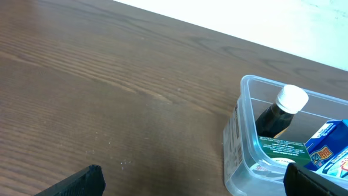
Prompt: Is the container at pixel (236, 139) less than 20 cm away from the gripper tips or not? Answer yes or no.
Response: yes

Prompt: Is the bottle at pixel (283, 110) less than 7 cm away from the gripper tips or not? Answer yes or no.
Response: no

